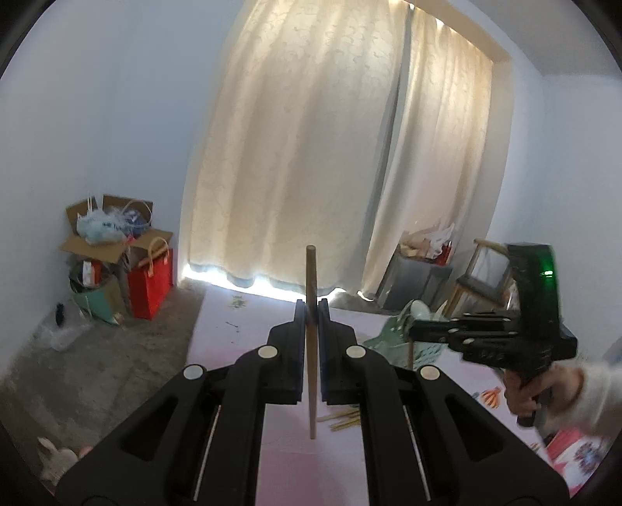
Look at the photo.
the spot at column 383, row 61 depth from viewpoint:
1.1 m.
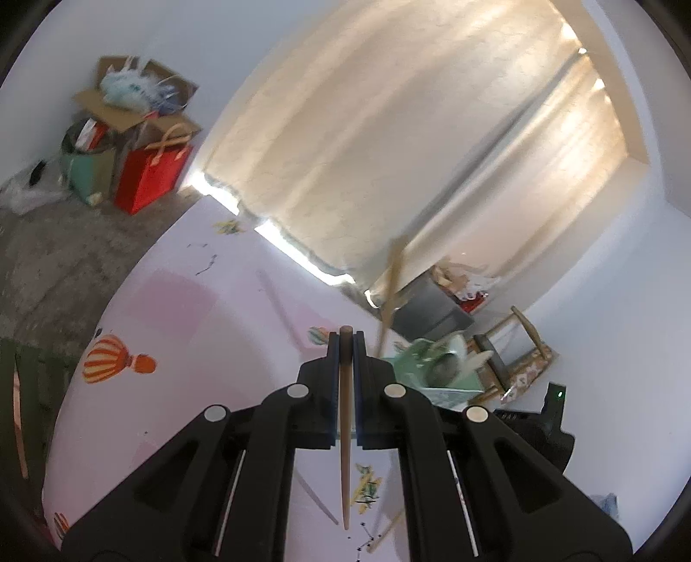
the spot at column 495, row 204 depth from viewpoint:
1.3 m.
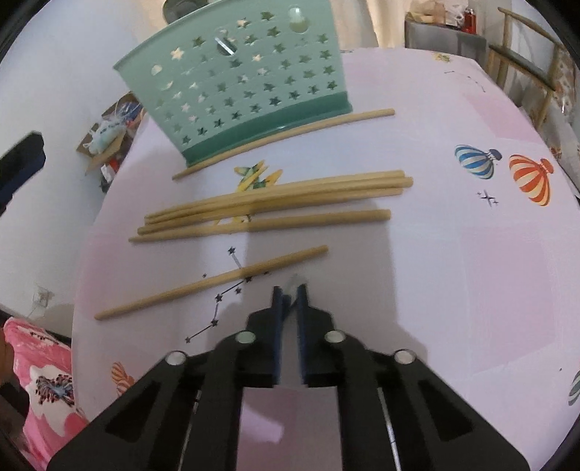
the spot at column 384, row 88 depth from viewpoint:
0.2 m.
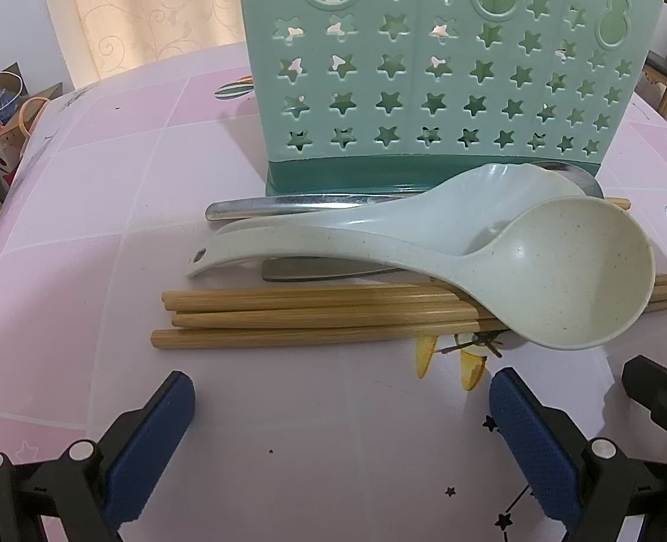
the spot at column 40, row 204 depth from viewpoint:
0.2 m.
